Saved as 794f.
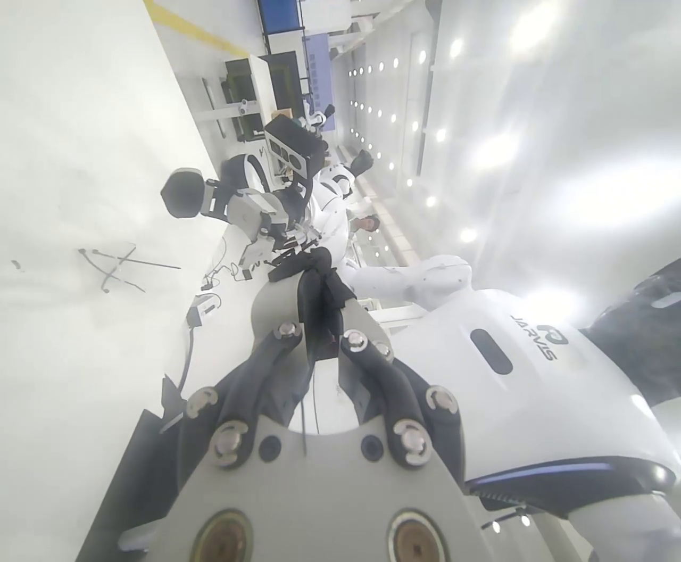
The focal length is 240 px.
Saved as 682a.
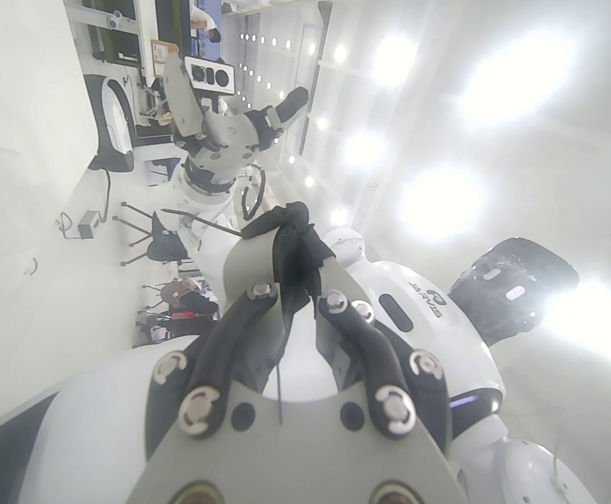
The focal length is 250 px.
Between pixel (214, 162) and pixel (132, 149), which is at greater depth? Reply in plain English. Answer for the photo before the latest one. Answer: Pixel (214, 162), by depth.
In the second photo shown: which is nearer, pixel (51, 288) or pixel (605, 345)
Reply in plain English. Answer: Closer: pixel (51, 288)
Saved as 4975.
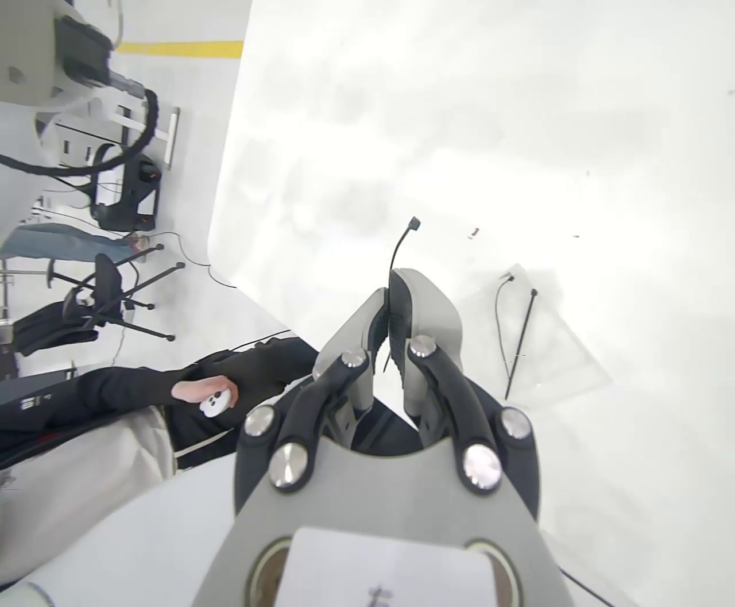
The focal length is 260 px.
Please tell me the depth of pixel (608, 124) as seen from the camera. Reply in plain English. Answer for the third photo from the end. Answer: The camera is 265 centimetres from pixel (608, 124).
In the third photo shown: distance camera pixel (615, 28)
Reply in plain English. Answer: Roughly 19 centimetres.
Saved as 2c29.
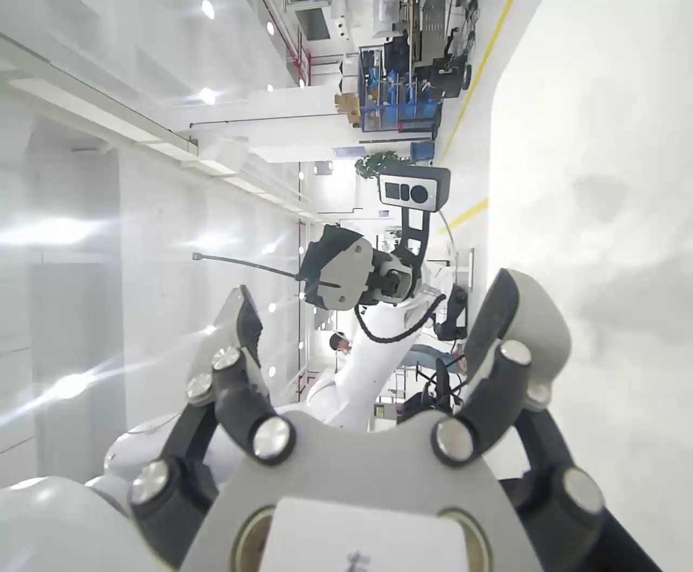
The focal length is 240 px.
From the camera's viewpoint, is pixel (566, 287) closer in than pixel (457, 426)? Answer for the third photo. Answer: No.
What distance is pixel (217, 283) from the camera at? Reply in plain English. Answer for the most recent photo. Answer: The depth is 526 centimetres.
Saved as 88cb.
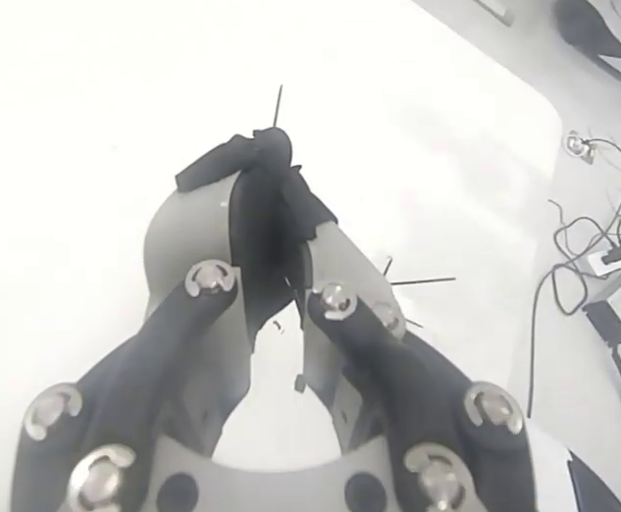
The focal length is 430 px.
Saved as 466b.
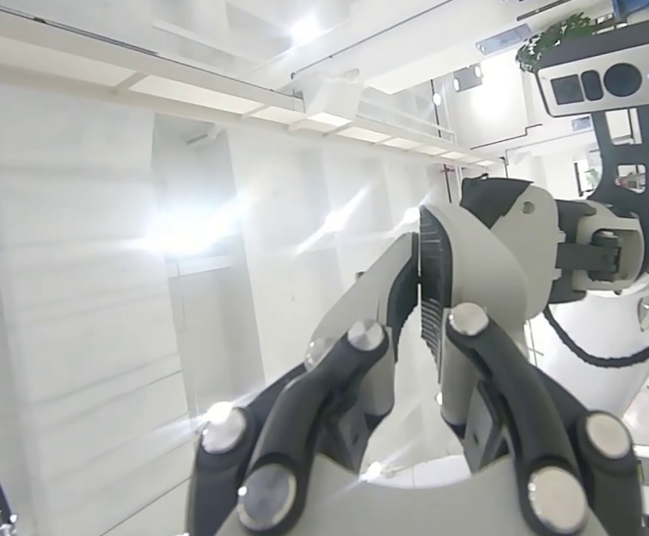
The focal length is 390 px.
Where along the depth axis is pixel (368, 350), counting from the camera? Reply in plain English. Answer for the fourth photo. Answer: It's 44 centimetres away.
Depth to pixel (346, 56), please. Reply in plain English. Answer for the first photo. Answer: Estimated at 552 centimetres.
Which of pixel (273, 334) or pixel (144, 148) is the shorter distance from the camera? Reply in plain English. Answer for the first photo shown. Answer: It's pixel (273, 334).
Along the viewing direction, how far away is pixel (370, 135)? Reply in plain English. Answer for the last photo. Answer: Around 637 centimetres.
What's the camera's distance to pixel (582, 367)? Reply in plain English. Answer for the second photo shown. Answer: About 256 centimetres from the camera.
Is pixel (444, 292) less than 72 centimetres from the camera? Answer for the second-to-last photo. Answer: Yes.
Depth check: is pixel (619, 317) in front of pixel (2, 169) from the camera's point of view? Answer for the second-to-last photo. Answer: No.
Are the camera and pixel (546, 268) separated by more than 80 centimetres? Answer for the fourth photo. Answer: No.
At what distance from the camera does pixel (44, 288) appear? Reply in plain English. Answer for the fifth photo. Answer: I'd say 31 centimetres.
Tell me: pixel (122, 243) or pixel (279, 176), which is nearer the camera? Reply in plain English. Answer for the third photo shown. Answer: Pixel (279, 176), it seems.
